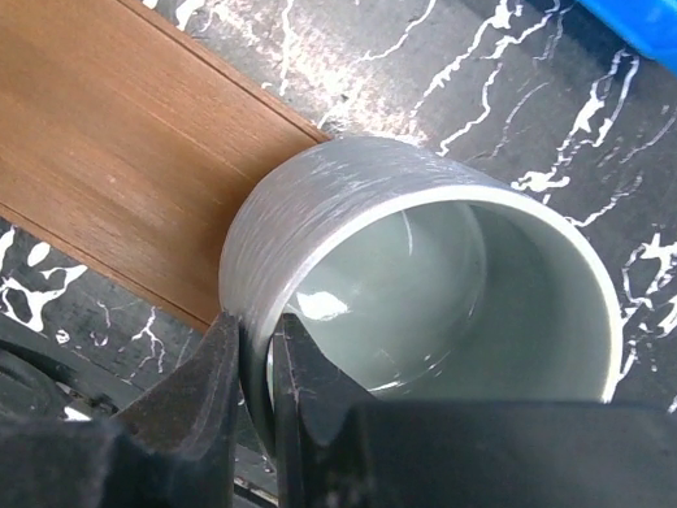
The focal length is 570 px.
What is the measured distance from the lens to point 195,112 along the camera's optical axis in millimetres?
219

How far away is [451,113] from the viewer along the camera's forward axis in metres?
0.273

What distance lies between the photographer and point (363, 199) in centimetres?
12.9

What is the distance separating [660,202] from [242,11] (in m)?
0.234

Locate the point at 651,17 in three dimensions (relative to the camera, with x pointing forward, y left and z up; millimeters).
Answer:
(239, -123, 94)

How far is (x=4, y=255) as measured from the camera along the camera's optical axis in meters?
0.239

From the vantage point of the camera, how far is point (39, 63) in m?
0.199

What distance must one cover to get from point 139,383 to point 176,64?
6.11 inches

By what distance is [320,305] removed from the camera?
0.697ft

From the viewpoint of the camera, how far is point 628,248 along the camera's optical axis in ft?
1.041

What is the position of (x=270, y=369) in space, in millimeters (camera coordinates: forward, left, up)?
(126, 16, -26)

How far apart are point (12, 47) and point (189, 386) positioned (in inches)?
6.83

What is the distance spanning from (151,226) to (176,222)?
0.010 metres

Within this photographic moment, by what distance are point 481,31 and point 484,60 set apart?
1.3 centimetres

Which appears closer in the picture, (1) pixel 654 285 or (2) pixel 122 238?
(2) pixel 122 238

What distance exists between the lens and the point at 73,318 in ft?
0.834

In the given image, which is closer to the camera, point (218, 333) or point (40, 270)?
point (218, 333)

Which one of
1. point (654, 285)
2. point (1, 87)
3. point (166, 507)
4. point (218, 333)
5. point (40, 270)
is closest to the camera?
point (166, 507)

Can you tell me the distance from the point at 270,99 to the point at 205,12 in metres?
0.051

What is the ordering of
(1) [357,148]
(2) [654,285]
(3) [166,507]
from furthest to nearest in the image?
(2) [654,285], (1) [357,148], (3) [166,507]

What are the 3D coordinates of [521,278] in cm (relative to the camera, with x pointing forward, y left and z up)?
(18.2, -5.5, -0.8)

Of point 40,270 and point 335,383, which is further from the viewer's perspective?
point 40,270

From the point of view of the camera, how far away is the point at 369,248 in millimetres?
212
